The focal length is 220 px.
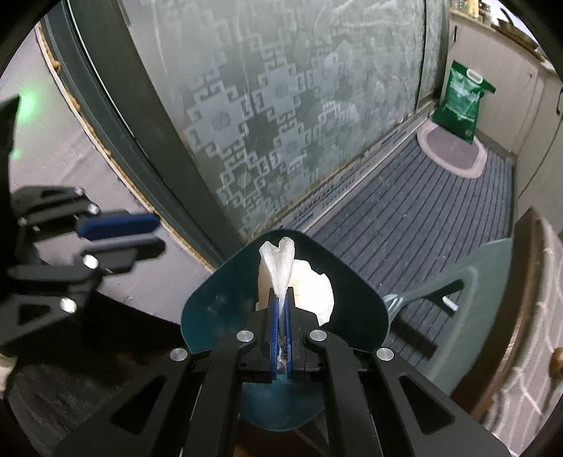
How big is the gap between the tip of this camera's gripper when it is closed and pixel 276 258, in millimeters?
24

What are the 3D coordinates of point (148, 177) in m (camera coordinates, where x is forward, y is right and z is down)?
(0.212, -0.155, -0.070)

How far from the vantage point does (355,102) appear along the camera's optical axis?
41.2 centimetres

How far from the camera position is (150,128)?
0.613 ft

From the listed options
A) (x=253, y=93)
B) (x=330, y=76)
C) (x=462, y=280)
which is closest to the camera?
(x=462, y=280)

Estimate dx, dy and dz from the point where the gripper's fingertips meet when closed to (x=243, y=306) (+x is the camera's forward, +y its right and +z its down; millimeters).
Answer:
(267, -73, 96)

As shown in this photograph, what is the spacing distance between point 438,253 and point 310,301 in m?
0.600

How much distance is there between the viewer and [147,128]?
184 mm

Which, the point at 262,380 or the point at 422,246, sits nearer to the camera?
the point at 262,380

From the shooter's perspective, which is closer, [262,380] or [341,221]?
[262,380]

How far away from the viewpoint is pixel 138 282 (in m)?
0.259

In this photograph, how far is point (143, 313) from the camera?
11.67 inches

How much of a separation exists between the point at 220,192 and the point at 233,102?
0.144m

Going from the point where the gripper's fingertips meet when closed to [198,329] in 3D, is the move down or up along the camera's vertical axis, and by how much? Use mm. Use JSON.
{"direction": "down", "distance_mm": 99}

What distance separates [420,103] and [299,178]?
2.883 ft

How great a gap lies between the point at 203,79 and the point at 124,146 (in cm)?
12.1

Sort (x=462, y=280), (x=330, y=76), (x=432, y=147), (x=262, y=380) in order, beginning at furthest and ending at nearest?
(x=432, y=147) → (x=330, y=76) → (x=462, y=280) → (x=262, y=380)

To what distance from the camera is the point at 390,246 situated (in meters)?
0.565

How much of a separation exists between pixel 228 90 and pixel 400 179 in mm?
678

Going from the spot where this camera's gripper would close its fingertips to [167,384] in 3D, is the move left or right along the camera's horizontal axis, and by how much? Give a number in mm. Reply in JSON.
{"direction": "left", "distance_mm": 37}

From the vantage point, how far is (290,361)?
0.233 ft

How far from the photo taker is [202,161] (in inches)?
10.84

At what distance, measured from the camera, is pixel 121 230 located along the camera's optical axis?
0.111m

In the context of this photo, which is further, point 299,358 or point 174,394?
point 299,358

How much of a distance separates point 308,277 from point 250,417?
20.5 cm

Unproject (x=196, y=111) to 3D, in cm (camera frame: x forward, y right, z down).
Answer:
(21.9, -10.5, -15.6)

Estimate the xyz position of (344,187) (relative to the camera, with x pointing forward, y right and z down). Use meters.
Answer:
(0.603, 0.185, -0.145)
